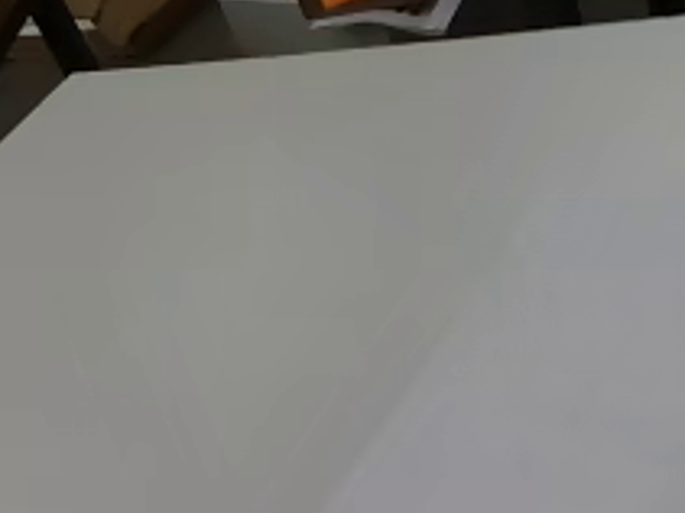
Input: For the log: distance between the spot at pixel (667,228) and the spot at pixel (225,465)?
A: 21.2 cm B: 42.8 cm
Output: A
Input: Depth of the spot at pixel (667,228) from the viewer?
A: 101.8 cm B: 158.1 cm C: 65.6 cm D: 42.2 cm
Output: D
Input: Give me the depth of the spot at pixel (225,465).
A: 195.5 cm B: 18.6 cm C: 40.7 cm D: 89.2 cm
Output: C
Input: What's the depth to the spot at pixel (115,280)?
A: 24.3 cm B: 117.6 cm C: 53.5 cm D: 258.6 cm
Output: C
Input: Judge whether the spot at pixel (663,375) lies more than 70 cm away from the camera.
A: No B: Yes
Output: A
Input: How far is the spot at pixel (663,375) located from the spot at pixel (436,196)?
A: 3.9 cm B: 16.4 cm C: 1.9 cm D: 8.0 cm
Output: B
